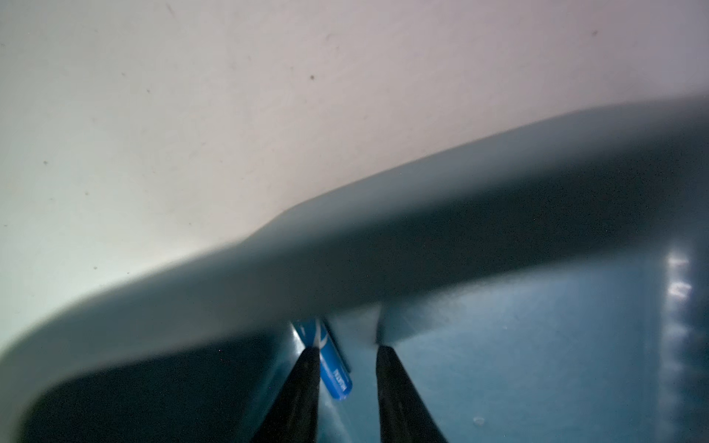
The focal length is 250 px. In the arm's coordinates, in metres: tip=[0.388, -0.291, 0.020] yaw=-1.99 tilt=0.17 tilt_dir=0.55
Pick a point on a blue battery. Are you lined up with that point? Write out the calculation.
Blue battery: at (311, 329)
Spot straight below the gripper: (354, 345)
Gap right in the image ≈ -0.017 m
Gap up in the image ≈ 0.007 m
Image right, in the arm's axes = (cos(yaw), sin(yaw)) = (cos(-1.99), sin(-1.99)) = (-0.407, -0.913)
Image up, in the arm's axes = (-sin(yaw), cos(yaw)) = (0.913, -0.407)
Move = gap right · image right + gap up · image up = -0.017 · (-0.407, -0.913) + 0.007 · (0.913, -0.407) = (0.013, 0.013) m
New position = tip + move = (0.388, -0.291) + (0.013, 0.013) = (0.401, -0.278) m
Distance to move = √(0.013² + 0.013²) = 0.018 m
Lined up (within 0.02 m)? 0.018 < 0.02, so yes
